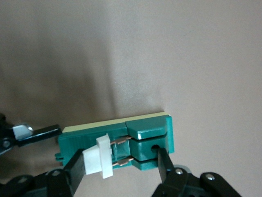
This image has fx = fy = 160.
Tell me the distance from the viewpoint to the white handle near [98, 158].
roughly 5.6 inches
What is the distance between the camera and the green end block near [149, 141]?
roughly 5.8 inches
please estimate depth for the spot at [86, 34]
roughly 6.7 inches
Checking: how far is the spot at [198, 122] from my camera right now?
roughly 8.2 inches
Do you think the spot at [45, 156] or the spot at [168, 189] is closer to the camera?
the spot at [168, 189]
